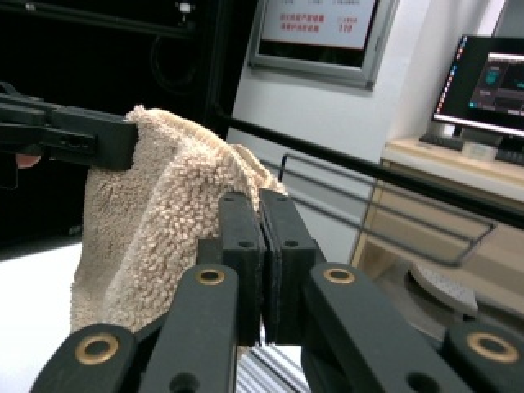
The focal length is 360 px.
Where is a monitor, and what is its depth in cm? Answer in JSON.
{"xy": [503, 92], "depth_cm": 138.2}
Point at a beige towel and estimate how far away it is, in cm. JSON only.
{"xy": [154, 216], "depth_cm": 12.0}
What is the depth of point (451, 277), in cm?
128.5
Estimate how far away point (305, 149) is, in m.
1.25
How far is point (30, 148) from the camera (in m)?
0.16
